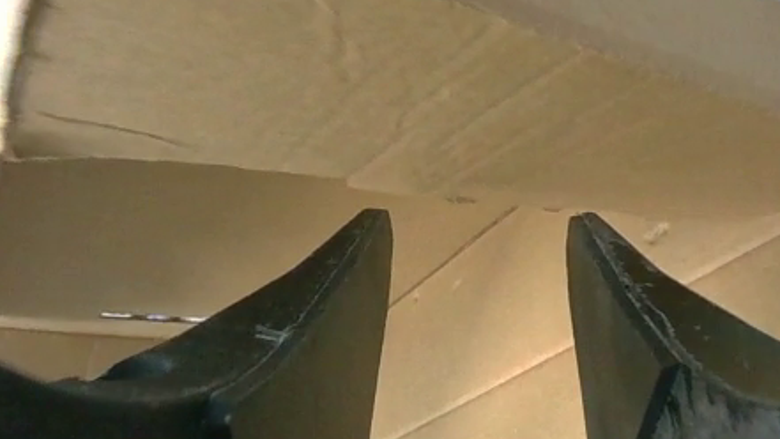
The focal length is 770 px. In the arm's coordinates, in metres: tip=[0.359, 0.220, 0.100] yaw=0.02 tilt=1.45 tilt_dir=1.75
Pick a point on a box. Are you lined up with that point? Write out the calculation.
Box: at (345, 27)
Where the gripper would land if it went straight down: (477, 228)
Error right in the picture ≈ 0.037 m (measured in the arm's xy plane; from this camera angle, the point appears left of the landing spot)
Error up in the picture ≈ 0.004 m
Picture right, in the arm's axes = (cos(yaw), sin(yaw)) = (cos(0.02), sin(0.02)) = (1.000, 0.020)
Picture up, in the arm's axes = (-sin(yaw), cos(yaw)) = (-0.020, 1.000)
Move = error right · picture right + error up · picture up = 0.037 · (1.000, 0.020) + 0.004 · (-0.020, 1.000) = (0.037, 0.005) m
Goal = tip + move = (0.359, 0.220) + (0.037, 0.005) = (0.396, 0.225) m
Distance to move = √(0.037² + 0.005²) = 0.037 m
Lined up (within 0.02 m)? 0.037 ≥ 0.02, so no
